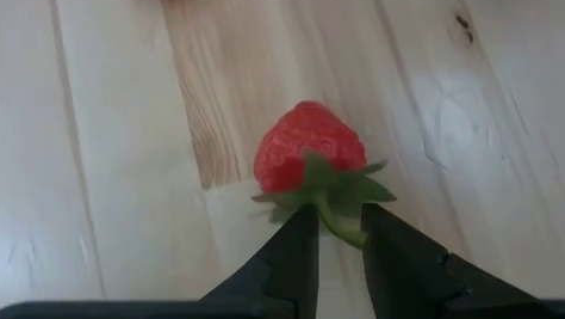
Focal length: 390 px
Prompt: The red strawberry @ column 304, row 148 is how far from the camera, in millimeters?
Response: 110 mm.

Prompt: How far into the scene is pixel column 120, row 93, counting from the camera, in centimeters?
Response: 14.9 cm.

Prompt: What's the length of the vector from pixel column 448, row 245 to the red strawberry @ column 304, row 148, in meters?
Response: 0.056 m.

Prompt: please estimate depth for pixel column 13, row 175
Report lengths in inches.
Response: 6.1 in.

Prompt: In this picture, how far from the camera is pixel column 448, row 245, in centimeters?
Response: 12.0 cm.

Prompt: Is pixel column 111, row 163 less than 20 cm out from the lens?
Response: Yes.

